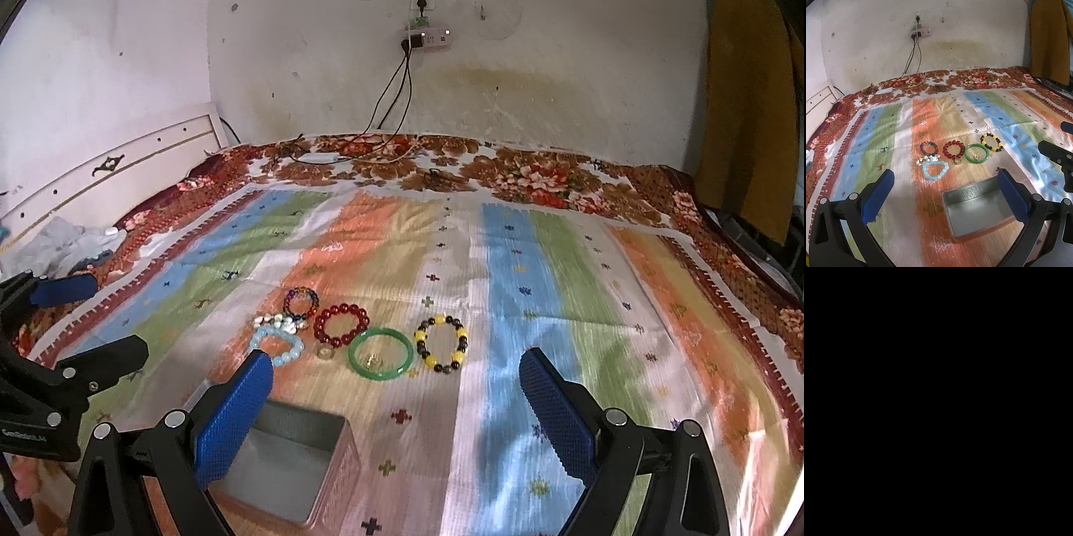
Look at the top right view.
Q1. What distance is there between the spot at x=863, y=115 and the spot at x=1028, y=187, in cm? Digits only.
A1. 84.6

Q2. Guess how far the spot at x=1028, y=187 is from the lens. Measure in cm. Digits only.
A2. 23.0

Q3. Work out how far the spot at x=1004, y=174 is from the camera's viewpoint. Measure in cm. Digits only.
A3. 9.5

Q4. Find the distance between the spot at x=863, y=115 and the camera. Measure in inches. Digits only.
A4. 26.5

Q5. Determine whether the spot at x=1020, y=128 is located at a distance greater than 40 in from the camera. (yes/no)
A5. No.

